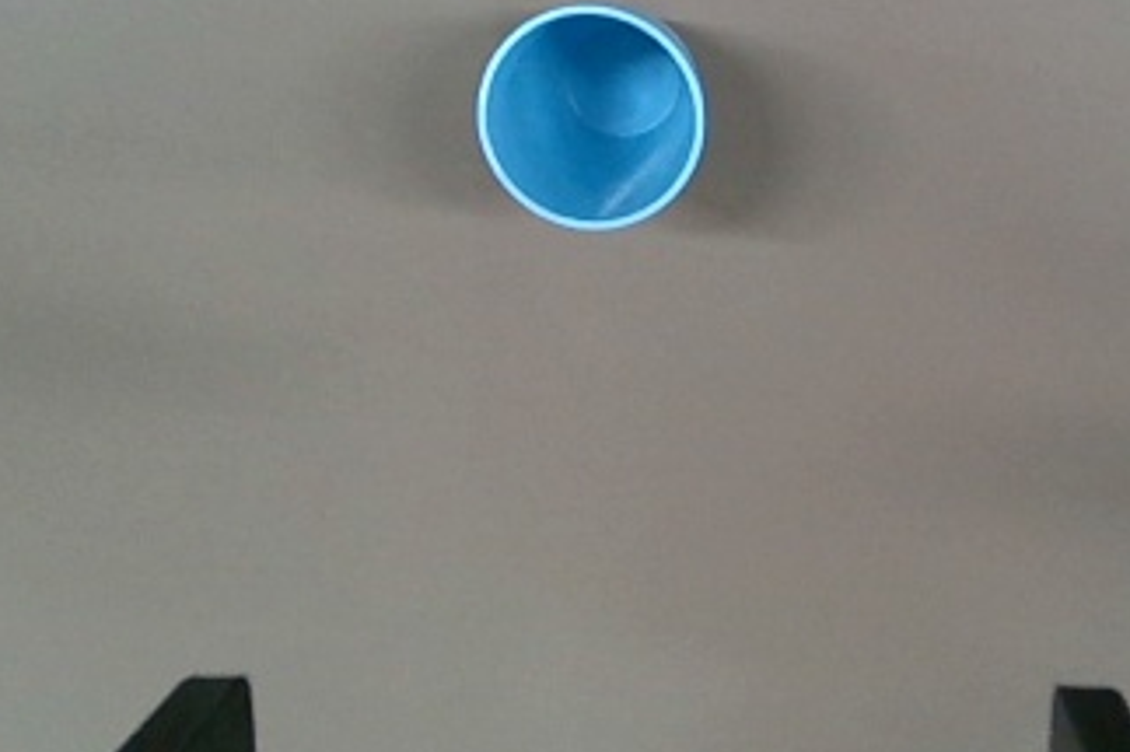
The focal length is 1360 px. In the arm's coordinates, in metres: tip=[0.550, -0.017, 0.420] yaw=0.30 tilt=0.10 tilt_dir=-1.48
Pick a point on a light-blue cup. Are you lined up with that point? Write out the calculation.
Light-blue cup: at (592, 103)
Where the gripper would land: (738, 156)
Offset right in the picture ~ -0.061 m
Offset up in the picture ~ 0.024 m
Picture right, in the arm's axes = (cos(yaw), sin(yaw)) = (cos(0.30), sin(0.30)) = (0.955, 0.296)
Picture up, in the arm's axes = (-sin(yaw), cos(yaw)) = (-0.296, 0.955)
Move = offset right * picture right + offset up * picture up = -0.061 * (0.955, 0.296) + 0.024 * (-0.296, 0.955) = (-0.065, 0.005) m
New position = tip + move = (0.550, -0.017) + (-0.065, 0.005) = (0.485, -0.012) m
Length of the move = sqrt((-0.065)**2 + 0.005**2) = 0.065 m
Lined up (within 0.02 m)? 0.065 >= 0.02, so no
